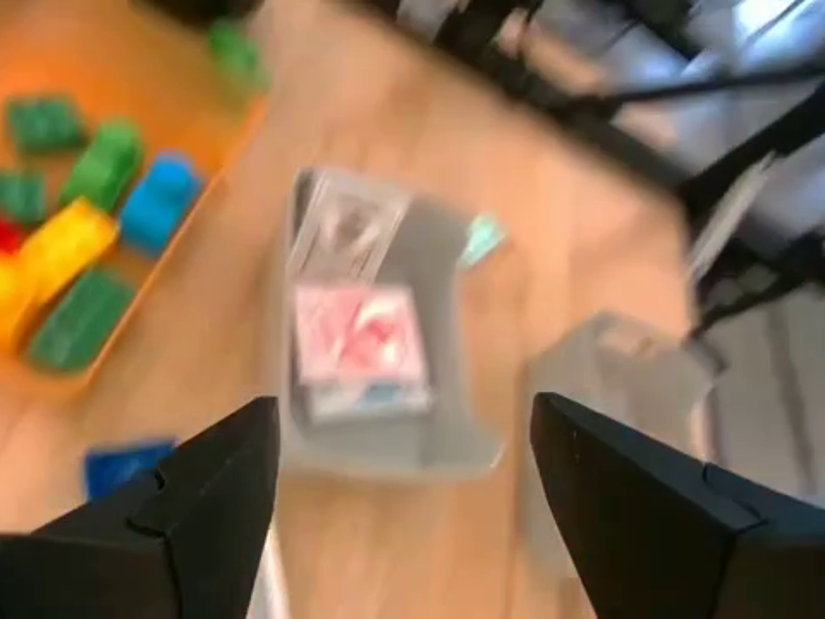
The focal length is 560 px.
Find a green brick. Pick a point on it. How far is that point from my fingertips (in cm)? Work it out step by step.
Where the fingertips would meet: at (403, 412), depth ≈ 11.0 cm
Green brick: at (69, 337), depth ≈ 30.8 cm
Ahead = object depth − fingertip depth = 30.8 − 11.0 = 19.8 cm
Right of the fingertips ≈ -16.7 cm
Down from the fingertips ≈ -0.6 cm
Straight-line distance = √(ahead² + right² + down²) = √(19.8² + (-16.7)² + (-0.6)²) = 25.9 cm
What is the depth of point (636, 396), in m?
0.502
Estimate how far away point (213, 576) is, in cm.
7.2
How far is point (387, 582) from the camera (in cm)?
35.0
